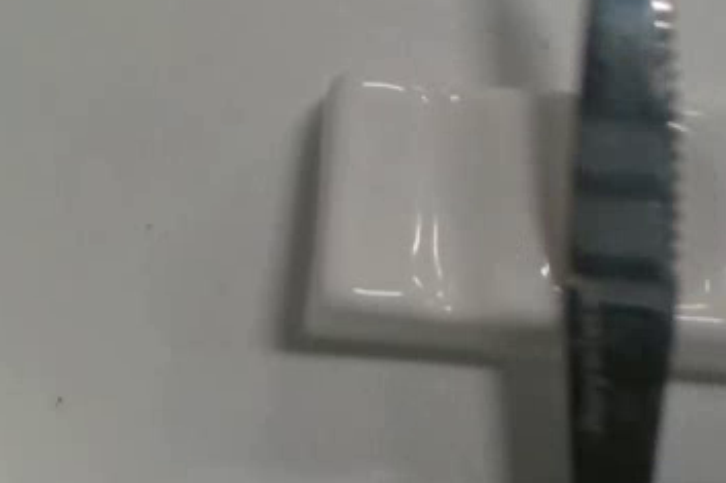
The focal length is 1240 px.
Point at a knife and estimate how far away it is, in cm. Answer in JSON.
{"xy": [620, 280], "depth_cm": 17.7}
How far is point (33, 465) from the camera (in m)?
0.195
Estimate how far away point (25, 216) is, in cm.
20.2
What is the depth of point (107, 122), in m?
0.206
